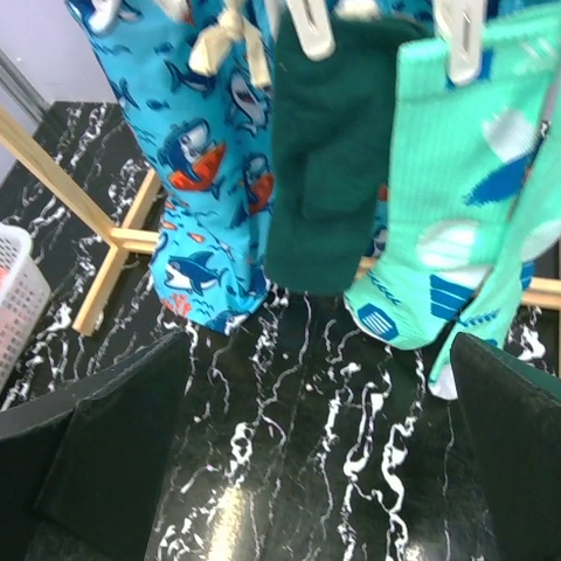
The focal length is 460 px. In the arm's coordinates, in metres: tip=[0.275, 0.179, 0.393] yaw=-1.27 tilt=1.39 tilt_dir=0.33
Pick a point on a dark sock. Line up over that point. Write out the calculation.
Dark sock: pixel (323, 164)
Going straight down, the gripper lands at: (383, 481)
Offset right in the picture ≈ -0.009 m
Offset up in the picture ≈ 0.142 m
Picture right, in the arm's axes = (cos(yaw), sin(yaw)) = (cos(-1.27), sin(-1.27)) = (0.296, -0.955)
Picture up, in the arm's axes = (-sin(yaw), cos(yaw)) = (0.955, 0.296)
Move = offset right · picture right + offset up · picture up = -0.009 · (0.296, -0.955) + 0.142 · (0.955, 0.296) = (0.133, 0.051) m
Target = tip + move = (0.275, 0.179) + (0.133, 0.051) = (0.408, 0.230) m
Distance to move = √(0.133² + 0.051²) = 0.142 m
Lined up to begin with (within 0.02 m)? 0.142 ≥ 0.02, so no
